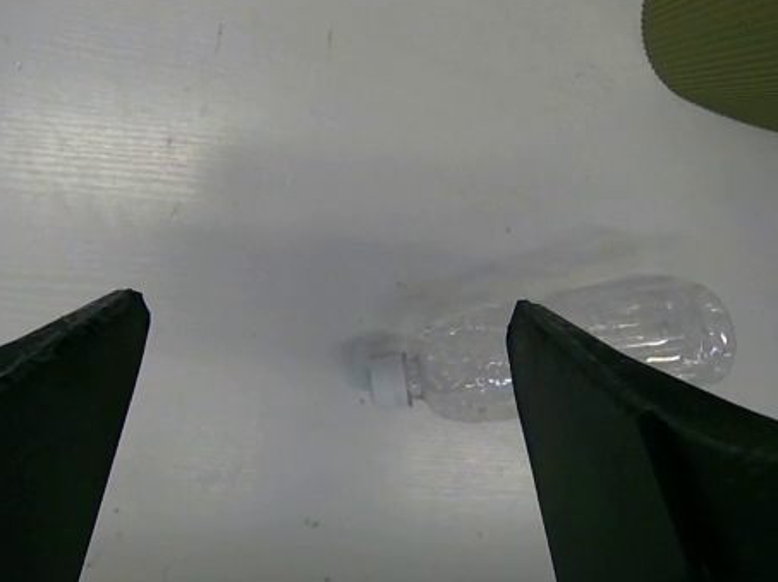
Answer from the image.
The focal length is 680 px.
### Is the bottle at a distance of less than 81 centimetres from the tips of the gripper fingers? Answer yes or no.
Yes

